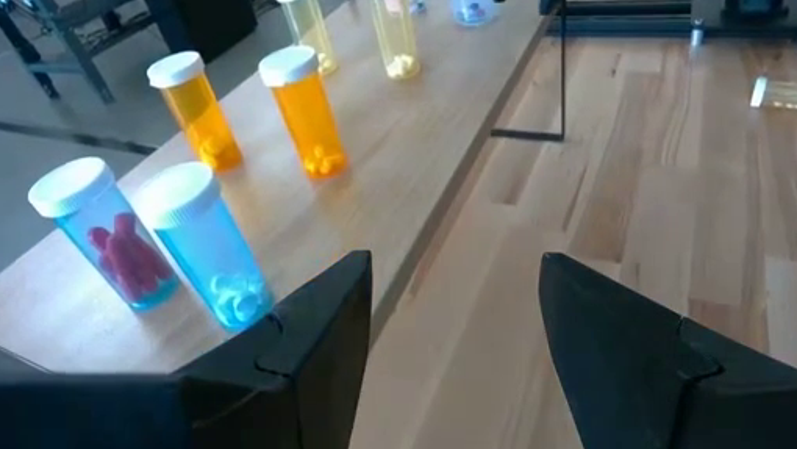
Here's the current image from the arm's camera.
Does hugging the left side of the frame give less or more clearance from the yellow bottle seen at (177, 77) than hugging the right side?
less
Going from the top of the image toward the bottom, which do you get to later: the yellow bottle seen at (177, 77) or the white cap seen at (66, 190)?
the white cap
